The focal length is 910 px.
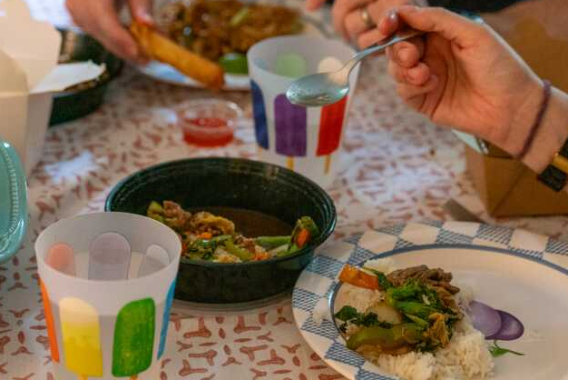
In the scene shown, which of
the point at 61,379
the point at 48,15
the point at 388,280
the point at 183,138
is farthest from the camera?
the point at 48,15

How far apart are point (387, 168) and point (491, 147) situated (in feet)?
0.51

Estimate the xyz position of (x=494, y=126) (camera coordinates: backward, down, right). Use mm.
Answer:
(-1034, -71, 237)

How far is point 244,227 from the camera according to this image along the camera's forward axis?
98 centimetres

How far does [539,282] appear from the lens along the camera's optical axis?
936 millimetres

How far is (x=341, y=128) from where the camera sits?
1.10 meters

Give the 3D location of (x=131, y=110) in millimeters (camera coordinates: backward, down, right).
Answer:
(-1286, -114, -219)

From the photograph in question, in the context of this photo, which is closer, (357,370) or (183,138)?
(357,370)

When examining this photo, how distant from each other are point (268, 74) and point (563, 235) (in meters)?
0.39

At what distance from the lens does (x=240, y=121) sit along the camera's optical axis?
1272 mm

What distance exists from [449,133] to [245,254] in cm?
50

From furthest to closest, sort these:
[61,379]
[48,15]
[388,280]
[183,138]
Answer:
[48,15] → [183,138] → [388,280] → [61,379]

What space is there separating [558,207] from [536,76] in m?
0.16

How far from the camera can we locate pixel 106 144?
1193 mm

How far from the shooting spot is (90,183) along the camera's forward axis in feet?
3.60

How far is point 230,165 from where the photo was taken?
3.28 ft

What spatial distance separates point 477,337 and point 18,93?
0.57 metres

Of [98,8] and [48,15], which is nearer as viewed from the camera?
[98,8]

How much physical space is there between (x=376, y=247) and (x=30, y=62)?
0.48 m

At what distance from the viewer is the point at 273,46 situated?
3.68 ft

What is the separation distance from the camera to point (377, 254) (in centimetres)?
94

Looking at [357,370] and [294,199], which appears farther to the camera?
[294,199]

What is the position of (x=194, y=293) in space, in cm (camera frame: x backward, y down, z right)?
(-85, 10, -8)
